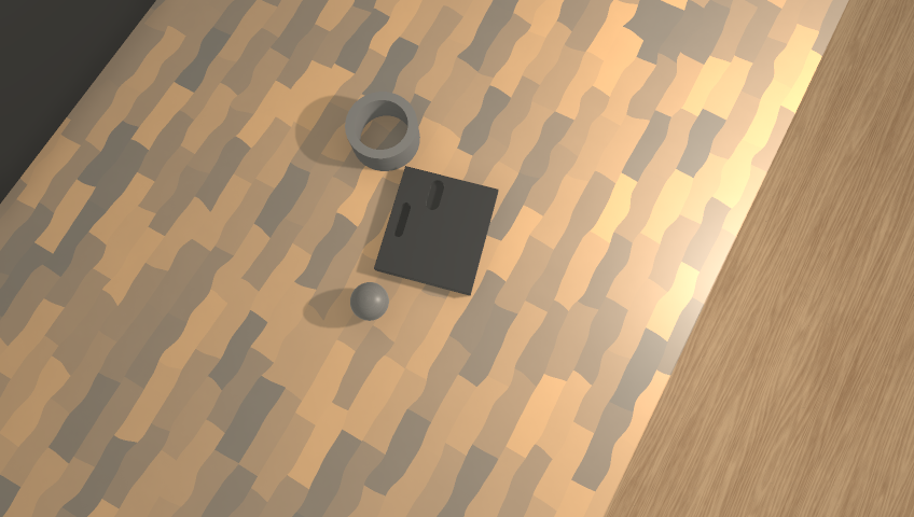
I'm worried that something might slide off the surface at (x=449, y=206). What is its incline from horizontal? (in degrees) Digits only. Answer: 0
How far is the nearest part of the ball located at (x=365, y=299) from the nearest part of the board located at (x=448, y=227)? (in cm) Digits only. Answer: 2.1
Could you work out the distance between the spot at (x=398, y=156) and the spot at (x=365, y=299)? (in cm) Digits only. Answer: 20.8
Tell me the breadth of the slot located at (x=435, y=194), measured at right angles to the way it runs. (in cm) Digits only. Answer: 2.0
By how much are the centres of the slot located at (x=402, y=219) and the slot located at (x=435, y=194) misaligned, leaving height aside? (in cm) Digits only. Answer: 5.9
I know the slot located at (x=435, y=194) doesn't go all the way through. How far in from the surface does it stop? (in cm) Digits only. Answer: 0.9
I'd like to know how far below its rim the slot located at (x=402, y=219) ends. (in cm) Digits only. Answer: 1.3
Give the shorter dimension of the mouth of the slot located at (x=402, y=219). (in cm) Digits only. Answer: 1.3
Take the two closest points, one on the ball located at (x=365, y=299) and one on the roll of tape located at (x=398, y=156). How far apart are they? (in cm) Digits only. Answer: 17.1
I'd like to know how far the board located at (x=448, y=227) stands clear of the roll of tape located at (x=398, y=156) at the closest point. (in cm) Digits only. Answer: 0.8
